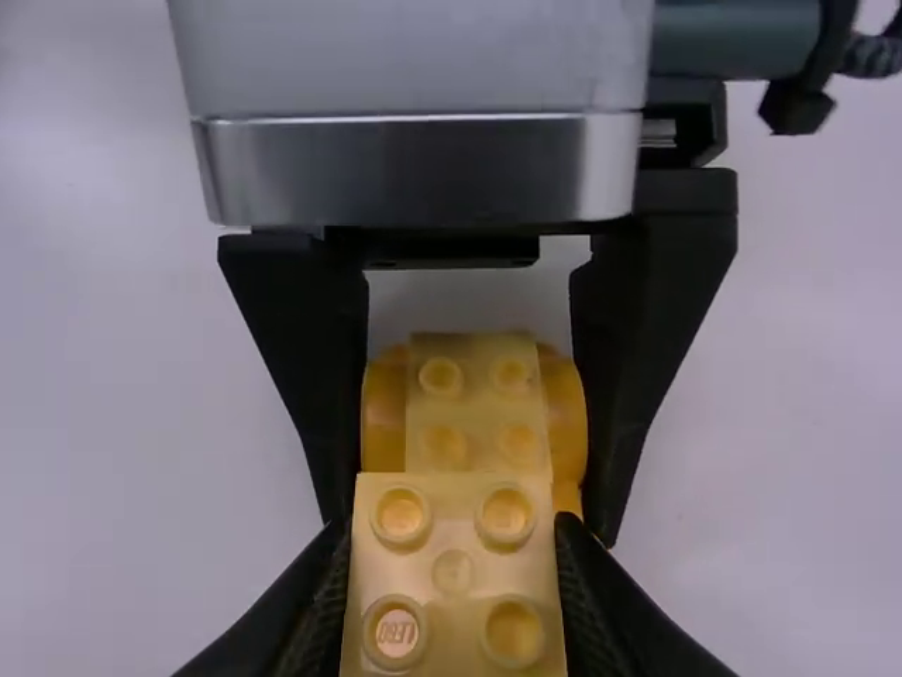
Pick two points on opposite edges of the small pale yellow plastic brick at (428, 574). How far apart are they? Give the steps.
True size ≈ 3.1 cm
Endpoints: (350, 574), (555, 574)
Apparent size = 555 - 350 = 205 px
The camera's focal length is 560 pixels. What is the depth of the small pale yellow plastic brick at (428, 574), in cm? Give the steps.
Distance = focal length × true size / apparent size = 560 × 3.1 / 205 = 8.5 cm
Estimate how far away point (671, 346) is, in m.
0.115
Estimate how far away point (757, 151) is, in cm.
24.6
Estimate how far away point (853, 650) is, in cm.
13.8
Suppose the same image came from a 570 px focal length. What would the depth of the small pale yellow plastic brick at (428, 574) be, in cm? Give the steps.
Distance = focal length × true size / apparent size = 570 × 3.1 / 205 = 8.6 cm
